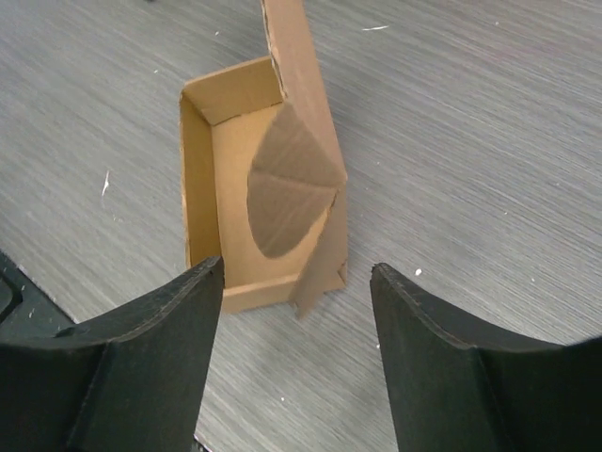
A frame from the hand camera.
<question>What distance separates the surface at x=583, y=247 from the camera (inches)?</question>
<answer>10.6</answer>
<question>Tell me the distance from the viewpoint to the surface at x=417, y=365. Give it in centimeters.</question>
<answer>9.2</answer>
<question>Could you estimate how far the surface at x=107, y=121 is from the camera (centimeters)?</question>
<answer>35.1</answer>
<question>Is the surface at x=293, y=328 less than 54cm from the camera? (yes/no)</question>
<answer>yes</answer>
